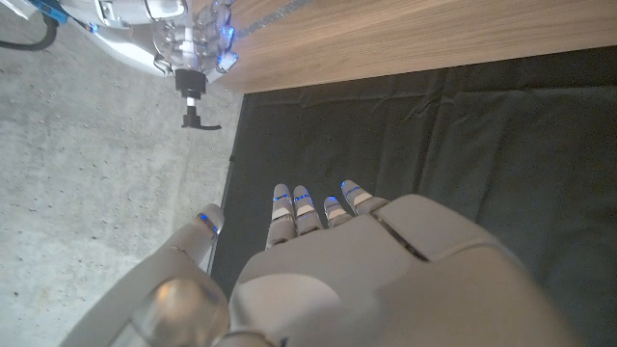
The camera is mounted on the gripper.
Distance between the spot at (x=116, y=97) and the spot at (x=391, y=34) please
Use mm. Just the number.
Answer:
792
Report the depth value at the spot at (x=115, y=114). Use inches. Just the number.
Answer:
26.5
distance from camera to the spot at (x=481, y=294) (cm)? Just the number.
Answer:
4.7
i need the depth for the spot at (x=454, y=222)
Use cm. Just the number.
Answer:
6.1
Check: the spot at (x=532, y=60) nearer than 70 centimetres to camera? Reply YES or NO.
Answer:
YES
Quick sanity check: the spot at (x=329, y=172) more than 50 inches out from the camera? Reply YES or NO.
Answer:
NO
